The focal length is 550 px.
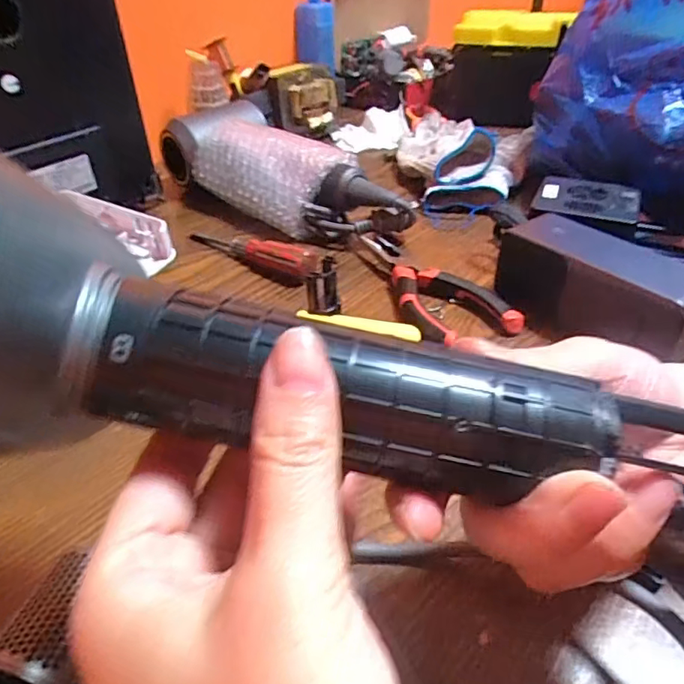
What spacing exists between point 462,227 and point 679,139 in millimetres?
180

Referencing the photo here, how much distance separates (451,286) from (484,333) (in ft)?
0.156

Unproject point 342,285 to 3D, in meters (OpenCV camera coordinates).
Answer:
(0.000, -0.044, 0.428)

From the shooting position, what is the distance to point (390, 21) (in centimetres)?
99.7

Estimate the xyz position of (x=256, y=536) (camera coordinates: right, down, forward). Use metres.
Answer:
(-0.015, 0.035, 0.098)

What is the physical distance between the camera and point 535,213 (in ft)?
1.347

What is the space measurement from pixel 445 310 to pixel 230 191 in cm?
24.3

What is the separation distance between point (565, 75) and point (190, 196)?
371 millimetres

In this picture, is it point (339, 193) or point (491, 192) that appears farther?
point (491, 192)

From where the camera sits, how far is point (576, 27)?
0.495m

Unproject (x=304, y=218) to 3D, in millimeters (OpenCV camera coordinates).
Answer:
(-32, -106, 470)

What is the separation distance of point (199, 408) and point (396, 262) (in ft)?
1.015

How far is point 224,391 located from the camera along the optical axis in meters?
0.140

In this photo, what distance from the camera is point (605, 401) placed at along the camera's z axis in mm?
134

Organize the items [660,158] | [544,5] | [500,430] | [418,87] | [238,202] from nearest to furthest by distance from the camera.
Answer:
[500,430] < [660,158] < [238,202] < [544,5] < [418,87]

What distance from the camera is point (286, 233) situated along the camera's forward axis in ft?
1.593

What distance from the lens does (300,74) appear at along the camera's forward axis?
0.671 m

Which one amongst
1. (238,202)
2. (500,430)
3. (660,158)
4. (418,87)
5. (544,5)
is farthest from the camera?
(418,87)

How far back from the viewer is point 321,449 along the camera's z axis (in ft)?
0.354

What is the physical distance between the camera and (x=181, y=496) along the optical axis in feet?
0.431

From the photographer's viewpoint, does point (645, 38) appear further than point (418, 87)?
No

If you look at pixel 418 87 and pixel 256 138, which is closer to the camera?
pixel 256 138

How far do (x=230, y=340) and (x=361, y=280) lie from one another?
0.983 feet
